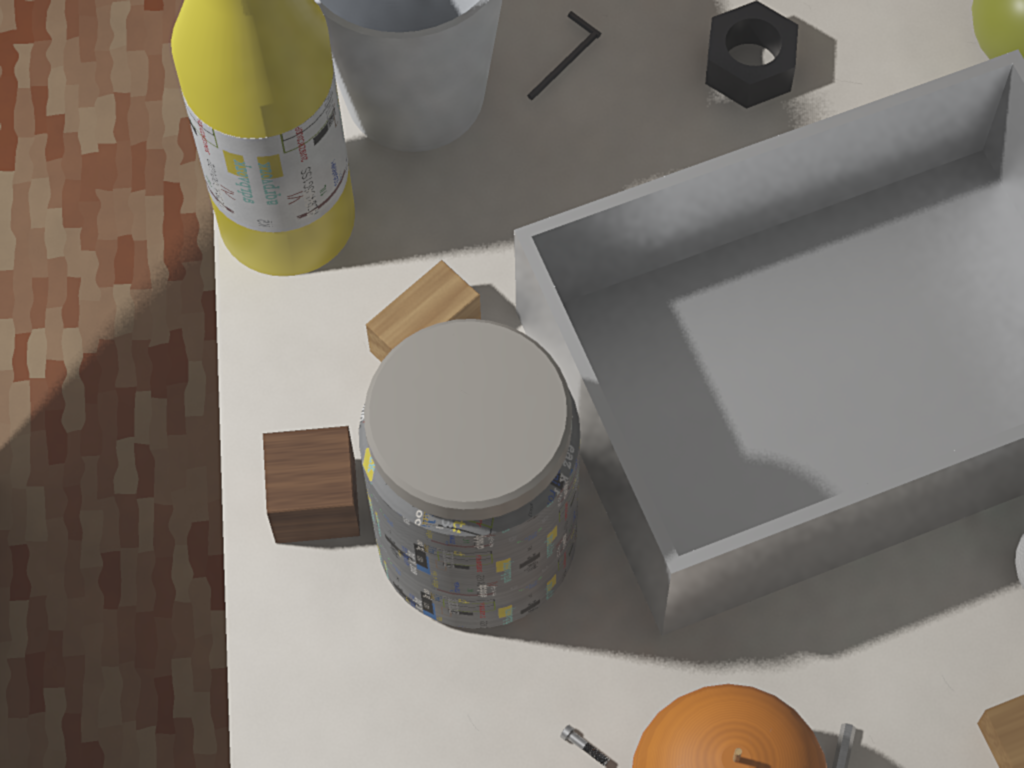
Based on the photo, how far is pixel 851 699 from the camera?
90.1cm

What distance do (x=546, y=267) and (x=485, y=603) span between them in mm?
146

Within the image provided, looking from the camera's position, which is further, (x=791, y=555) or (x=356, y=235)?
(x=356, y=235)

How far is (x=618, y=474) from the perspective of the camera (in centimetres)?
87.9

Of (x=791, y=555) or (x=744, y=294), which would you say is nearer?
(x=791, y=555)

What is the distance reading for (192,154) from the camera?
1731 mm

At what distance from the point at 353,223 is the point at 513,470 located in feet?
0.73

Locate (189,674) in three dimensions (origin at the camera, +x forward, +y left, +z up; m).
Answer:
(1.559, 0.221, -0.199)

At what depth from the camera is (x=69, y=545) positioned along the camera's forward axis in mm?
1599

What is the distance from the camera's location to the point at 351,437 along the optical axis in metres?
0.95

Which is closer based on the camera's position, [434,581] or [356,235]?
[434,581]

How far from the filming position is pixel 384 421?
81.3 cm

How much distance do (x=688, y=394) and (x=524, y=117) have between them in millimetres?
153

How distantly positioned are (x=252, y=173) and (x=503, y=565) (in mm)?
189

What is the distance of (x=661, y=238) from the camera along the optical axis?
955 millimetres

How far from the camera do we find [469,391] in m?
0.82

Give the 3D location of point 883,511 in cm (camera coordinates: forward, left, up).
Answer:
(88.2, -14.4, -4.9)
